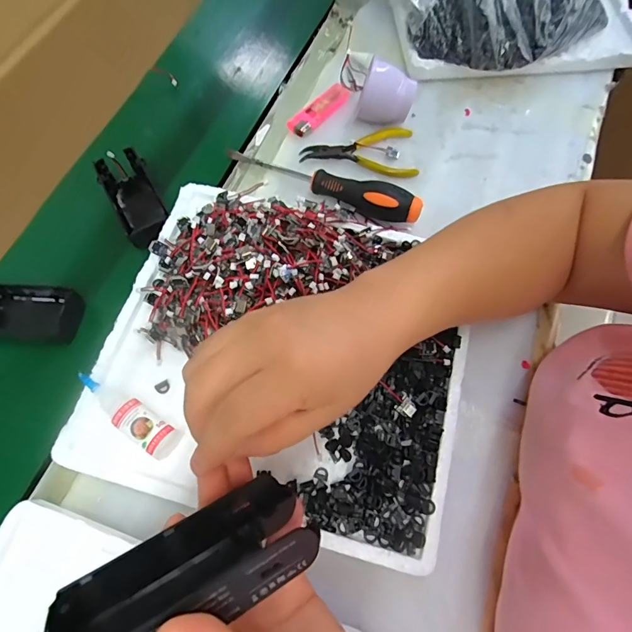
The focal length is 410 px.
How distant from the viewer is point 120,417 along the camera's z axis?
0.921 feet

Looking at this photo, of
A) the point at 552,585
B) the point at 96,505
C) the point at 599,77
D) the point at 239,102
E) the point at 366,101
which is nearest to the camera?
the point at 552,585

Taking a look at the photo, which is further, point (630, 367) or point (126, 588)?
point (630, 367)

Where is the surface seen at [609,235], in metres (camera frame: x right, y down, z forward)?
(0.202, -0.055, 0.280)

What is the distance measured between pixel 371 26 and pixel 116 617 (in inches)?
24.17

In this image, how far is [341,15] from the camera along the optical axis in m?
0.490

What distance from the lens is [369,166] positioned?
1.339ft

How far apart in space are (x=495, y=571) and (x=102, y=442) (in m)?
0.296

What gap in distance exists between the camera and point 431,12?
1.368 feet

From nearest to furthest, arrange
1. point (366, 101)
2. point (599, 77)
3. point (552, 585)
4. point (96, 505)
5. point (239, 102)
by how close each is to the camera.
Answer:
point (552, 585) < point (96, 505) < point (366, 101) < point (599, 77) < point (239, 102)

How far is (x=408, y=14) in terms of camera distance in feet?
1.444

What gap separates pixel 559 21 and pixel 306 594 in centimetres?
56.2

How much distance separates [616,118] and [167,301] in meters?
1.140

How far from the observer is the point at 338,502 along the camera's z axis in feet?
0.920

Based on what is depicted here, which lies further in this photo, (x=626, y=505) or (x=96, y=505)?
(x=96, y=505)

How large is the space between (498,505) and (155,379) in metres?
0.276

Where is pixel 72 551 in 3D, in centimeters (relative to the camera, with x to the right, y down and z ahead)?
(-15.9, 15.3, 26.4)

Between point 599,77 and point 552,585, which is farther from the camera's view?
point 599,77

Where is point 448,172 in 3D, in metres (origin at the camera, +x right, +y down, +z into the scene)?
(0.135, -0.147, 0.414)

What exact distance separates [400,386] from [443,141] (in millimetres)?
269

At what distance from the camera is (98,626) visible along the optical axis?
176 mm

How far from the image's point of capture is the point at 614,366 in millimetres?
229

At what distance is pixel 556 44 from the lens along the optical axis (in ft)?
1.437
